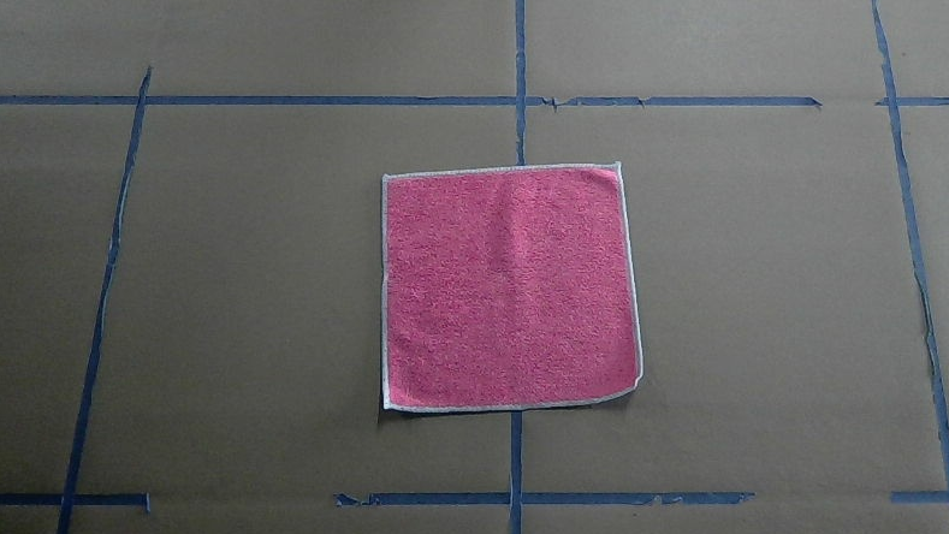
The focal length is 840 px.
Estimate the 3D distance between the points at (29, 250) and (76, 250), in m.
0.045
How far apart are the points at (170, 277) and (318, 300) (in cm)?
14.7
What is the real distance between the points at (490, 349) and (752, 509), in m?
0.278
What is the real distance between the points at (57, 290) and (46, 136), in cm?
17.3
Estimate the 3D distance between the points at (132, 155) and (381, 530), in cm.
45.6
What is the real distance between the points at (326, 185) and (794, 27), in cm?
53.5
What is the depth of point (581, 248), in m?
0.836
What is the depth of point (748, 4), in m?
0.943
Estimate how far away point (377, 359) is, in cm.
79.7
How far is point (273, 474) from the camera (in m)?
0.762
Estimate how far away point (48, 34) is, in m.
0.925
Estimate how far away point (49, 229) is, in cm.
84.2
